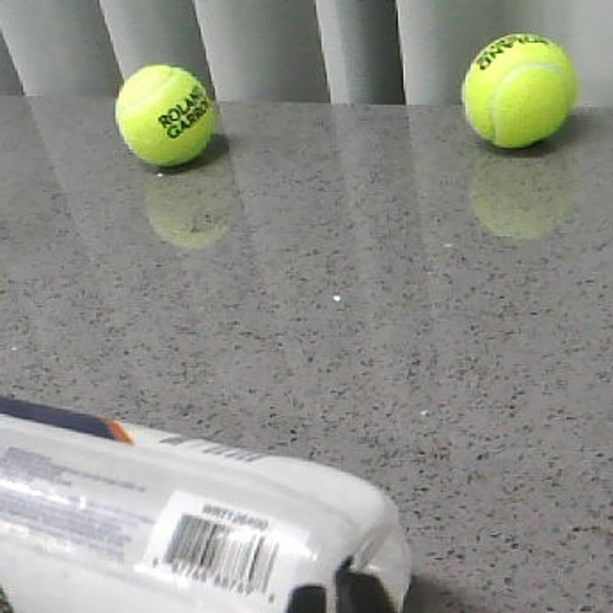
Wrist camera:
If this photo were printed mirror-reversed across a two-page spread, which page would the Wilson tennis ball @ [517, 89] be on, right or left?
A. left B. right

A

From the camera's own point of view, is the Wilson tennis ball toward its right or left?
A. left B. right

B

